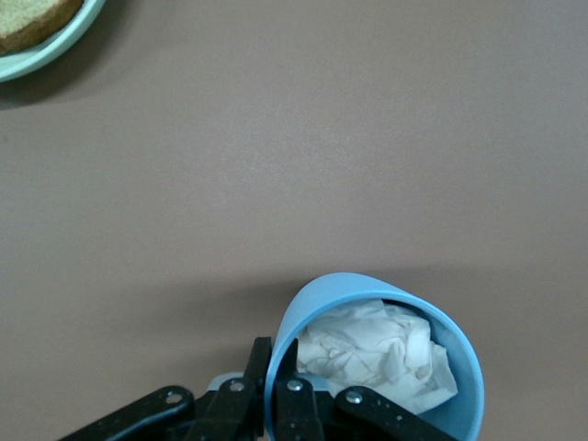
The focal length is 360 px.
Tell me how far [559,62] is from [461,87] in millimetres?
63

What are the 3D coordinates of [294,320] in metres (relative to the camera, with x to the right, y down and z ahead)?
(-0.001, 0.038, 0.142)

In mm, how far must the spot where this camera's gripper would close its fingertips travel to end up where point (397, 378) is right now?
55

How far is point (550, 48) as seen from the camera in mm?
222

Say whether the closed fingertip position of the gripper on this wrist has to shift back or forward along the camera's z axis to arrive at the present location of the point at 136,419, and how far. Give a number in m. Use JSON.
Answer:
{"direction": "back", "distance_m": 0.064}

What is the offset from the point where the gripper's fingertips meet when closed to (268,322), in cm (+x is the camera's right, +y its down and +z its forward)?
(-0.8, 0.0, 6.2)

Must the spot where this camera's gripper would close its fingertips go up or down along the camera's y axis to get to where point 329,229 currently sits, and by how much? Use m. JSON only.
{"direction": "up", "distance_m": 0.059}

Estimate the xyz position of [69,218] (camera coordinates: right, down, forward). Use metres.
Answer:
(-0.145, -0.004, 0.225)

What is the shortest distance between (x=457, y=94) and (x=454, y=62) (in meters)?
0.020

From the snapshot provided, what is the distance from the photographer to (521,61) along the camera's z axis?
22.2cm

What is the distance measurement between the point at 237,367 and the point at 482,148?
0.685 feet

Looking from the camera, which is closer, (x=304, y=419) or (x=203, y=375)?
(x=304, y=419)

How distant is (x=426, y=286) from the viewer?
22.5 centimetres

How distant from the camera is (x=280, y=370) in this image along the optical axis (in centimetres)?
13.1

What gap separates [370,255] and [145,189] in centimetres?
14.8

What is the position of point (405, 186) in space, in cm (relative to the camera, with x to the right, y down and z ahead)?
(6.8, -2.4, 22.4)

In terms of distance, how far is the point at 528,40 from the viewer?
0.727ft

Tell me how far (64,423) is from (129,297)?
9.3cm

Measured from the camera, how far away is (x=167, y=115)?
0.223 m

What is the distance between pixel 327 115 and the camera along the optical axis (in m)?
0.223

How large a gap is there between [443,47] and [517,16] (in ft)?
0.165

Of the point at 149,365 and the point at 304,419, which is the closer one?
the point at 304,419

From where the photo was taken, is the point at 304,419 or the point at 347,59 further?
the point at 347,59

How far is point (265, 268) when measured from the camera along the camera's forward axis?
0.740ft

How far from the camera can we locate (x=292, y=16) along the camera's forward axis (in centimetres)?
22.2
